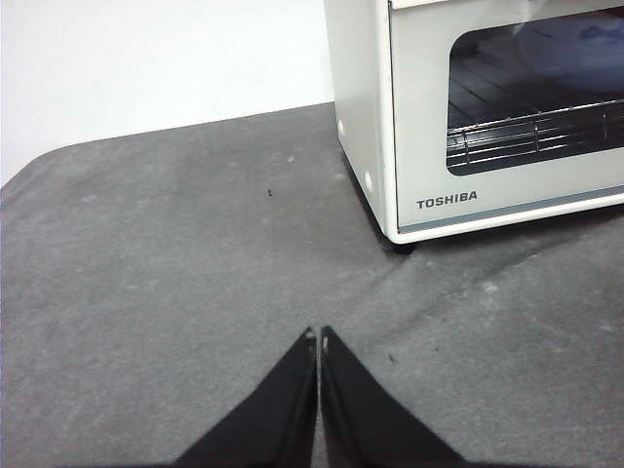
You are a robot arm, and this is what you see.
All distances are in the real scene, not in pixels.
(1) how far between the spot at pixel 203,236 and the spot at pixel 306,147
A rough figure will do. Say it as you would aloud.
Solution: Two hundred three millimetres
(2) Compare the depth of the spot at pixel 306,147 and the spot at pixel 116,351; which is closer to the camera?
Solution: The spot at pixel 116,351
(3) Which is farther away in this picture, the spot at pixel 203,236 or the spot at pixel 554,406?
Solution: The spot at pixel 203,236
(4) Which one is farther, camera-wise: the spot at pixel 124,116 or the spot at pixel 117,290?
Solution: The spot at pixel 124,116
(5) Depth reading at the spot at pixel 442,185? A rough figure will do. Say it as you would aloud.
Solution: Two hundred ninety-six millimetres
(6) how far apart the spot at pixel 124,116 and the spot at pixel 116,351
A rough figure will do. Say it as you would aloud.
Solution: Four hundred sixty-three millimetres
(7) What's the spatial distance between the spot at pixel 554,406 and the spot at pixel 117,290? A rough figure will do. Say it as you would aloud.
Solution: Three hundred eleven millimetres
